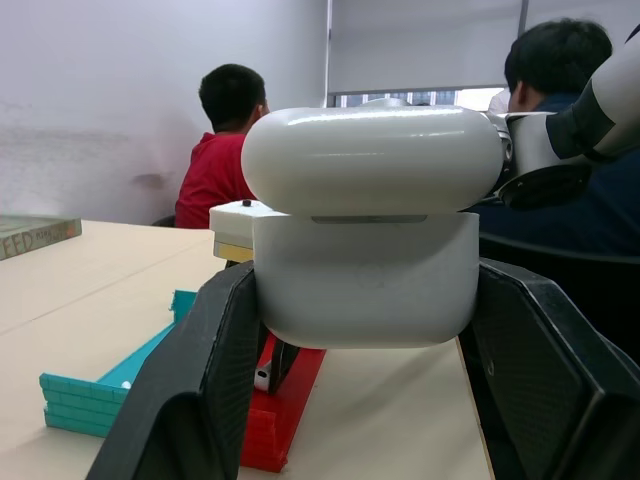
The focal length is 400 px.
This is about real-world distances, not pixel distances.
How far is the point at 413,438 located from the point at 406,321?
199 mm

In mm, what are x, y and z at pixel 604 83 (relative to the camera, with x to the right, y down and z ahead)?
(195, -108, 260)

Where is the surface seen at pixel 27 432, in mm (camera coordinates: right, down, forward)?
(-182, 120, 244)

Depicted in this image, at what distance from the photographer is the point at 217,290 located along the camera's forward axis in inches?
3.18

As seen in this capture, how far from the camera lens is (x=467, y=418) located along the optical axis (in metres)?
0.26

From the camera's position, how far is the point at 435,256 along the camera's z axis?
0.08m

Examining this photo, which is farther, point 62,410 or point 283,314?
point 62,410

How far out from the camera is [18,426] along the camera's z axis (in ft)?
0.82

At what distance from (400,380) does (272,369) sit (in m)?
0.11

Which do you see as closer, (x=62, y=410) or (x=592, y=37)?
(x=62, y=410)

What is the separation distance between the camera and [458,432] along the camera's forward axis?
9.81 inches

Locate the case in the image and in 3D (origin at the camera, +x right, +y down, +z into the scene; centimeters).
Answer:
(369, 260), at (1.1, 0.4, 8.3)

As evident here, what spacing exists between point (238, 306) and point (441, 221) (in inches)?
1.78

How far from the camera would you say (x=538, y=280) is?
0.244 ft

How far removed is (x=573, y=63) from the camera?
2.565 feet

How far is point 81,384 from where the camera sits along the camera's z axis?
22.9 cm

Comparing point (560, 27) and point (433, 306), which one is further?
point (560, 27)

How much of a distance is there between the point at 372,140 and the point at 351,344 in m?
0.04
